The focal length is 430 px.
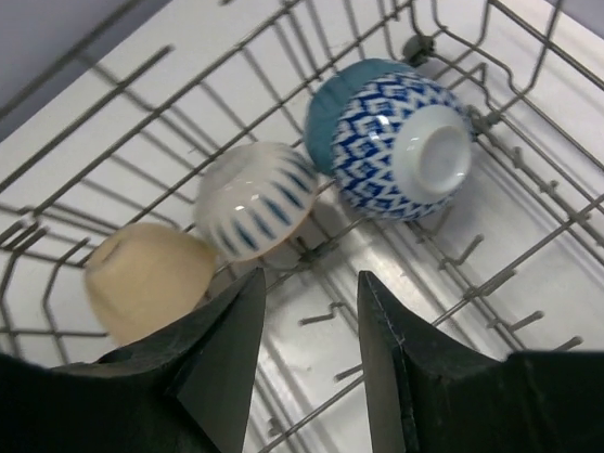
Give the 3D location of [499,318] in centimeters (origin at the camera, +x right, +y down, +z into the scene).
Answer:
(15.9, 7.4, 33.3)

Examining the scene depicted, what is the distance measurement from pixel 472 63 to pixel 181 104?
0.337 meters

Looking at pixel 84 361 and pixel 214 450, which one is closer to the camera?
pixel 214 450

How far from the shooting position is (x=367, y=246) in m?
0.393

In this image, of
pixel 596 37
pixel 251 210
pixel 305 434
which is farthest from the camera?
pixel 596 37

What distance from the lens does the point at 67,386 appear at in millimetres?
44

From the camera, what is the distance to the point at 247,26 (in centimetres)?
53.5

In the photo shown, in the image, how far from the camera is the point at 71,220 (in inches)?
20.35

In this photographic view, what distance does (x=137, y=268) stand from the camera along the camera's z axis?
0.324 metres

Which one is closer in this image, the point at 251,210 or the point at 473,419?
the point at 473,419

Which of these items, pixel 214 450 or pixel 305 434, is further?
pixel 305 434

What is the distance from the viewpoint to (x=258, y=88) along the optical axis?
0.499 meters

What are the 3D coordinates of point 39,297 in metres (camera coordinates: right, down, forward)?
(-0.302, 0.082, 0.502)

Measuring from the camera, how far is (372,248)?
391 millimetres

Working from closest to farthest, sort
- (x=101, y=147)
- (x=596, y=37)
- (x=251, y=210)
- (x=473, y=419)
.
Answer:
(x=473, y=419)
(x=251, y=210)
(x=596, y=37)
(x=101, y=147)

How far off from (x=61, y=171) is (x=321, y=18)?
376 millimetres

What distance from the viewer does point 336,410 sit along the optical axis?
1.161 ft

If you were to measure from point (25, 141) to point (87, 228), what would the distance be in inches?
7.45

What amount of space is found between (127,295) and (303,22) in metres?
0.376

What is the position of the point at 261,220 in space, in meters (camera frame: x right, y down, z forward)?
(-0.029, -0.004, 0.320)

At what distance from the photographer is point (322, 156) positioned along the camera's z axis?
33.4 cm

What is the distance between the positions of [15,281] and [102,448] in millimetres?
567

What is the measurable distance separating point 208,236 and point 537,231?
27.9 centimetres
